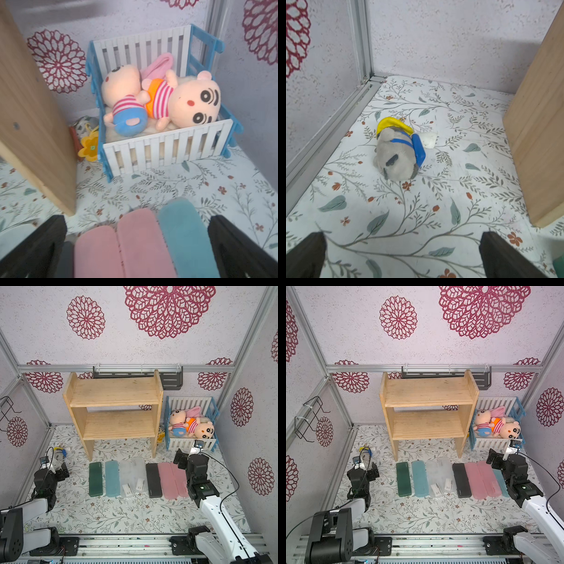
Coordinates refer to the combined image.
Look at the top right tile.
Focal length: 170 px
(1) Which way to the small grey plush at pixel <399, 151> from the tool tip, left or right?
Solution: left
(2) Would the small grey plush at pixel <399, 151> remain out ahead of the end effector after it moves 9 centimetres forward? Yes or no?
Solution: yes
